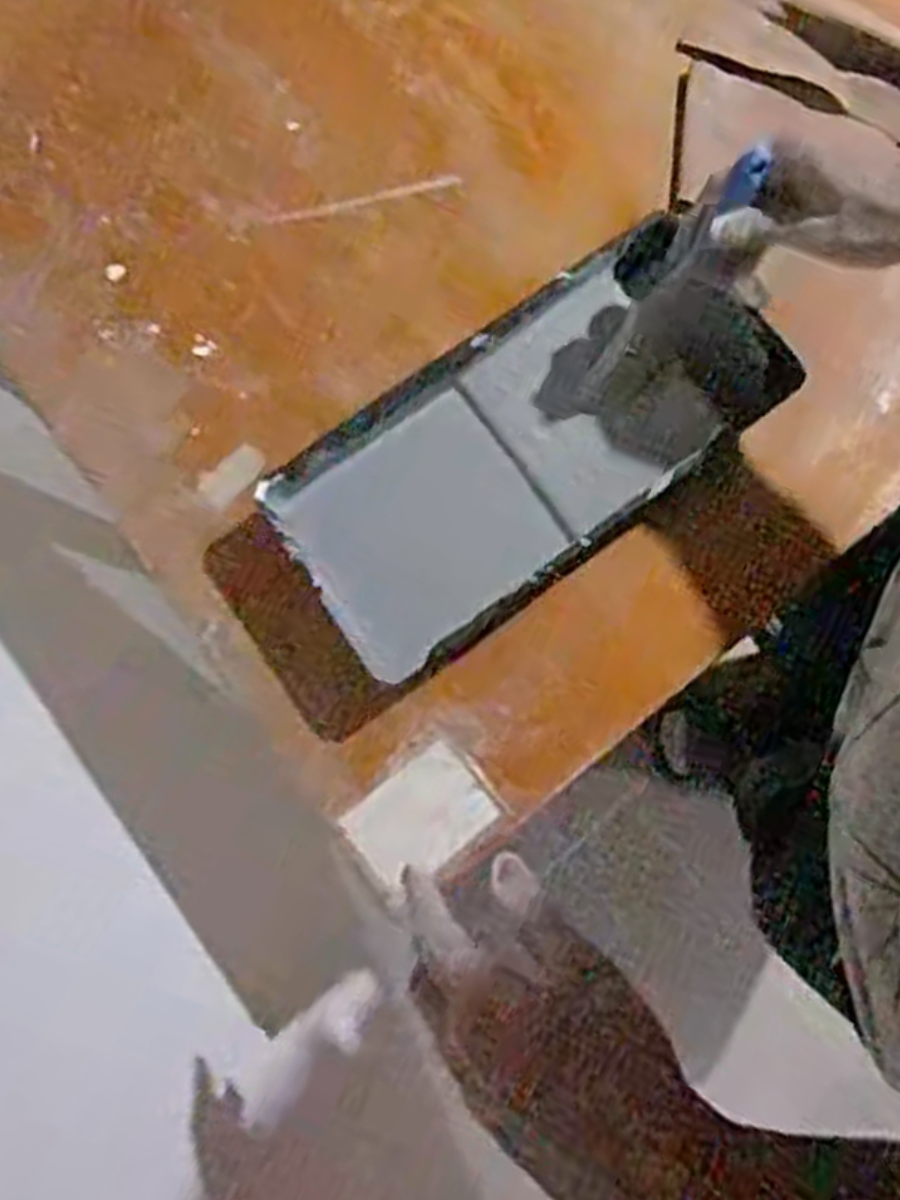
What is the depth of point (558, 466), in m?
0.66
